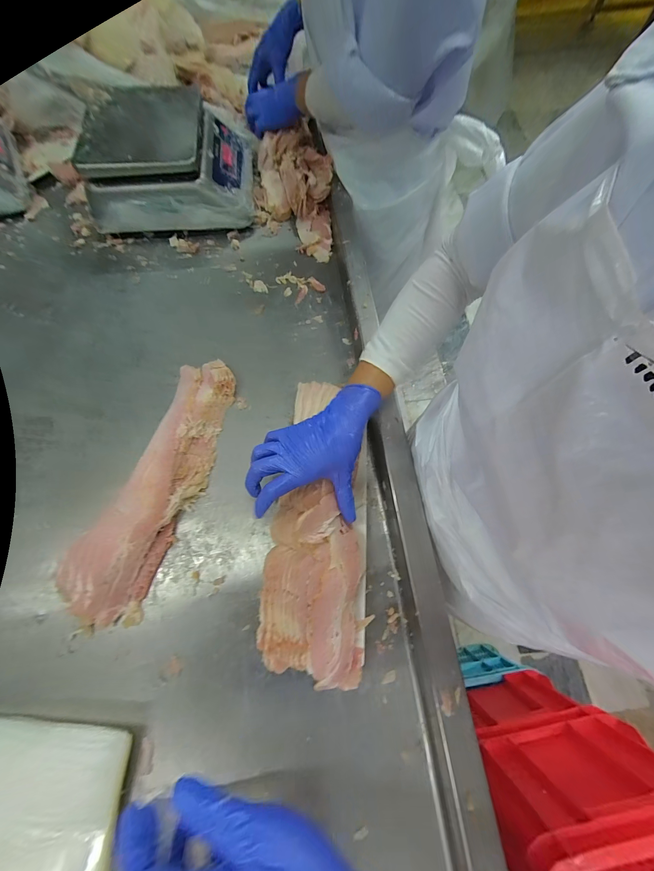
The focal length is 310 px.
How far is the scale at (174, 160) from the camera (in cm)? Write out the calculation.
Edge pixels: (71, 160), (252, 160)
Physical size ≈ 33.0 cm
Size in the image = 252 - 71 = 181 px
Distance from the camera = focal length * physical size / size in the image = 310 * 33.0 / 181 = 56.5 cm
